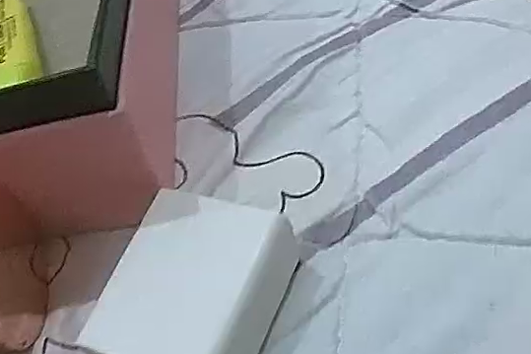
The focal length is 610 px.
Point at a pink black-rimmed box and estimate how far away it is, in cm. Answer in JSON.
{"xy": [64, 166], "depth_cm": 16.4}
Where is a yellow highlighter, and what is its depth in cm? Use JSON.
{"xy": [8, 40], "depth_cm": 22.8}
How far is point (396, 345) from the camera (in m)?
0.14
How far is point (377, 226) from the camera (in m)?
0.16
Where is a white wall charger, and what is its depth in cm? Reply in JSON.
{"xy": [192, 305], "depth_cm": 14.4}
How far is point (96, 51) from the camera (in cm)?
14.2
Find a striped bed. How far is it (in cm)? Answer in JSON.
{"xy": [469, 206], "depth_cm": 16.0}
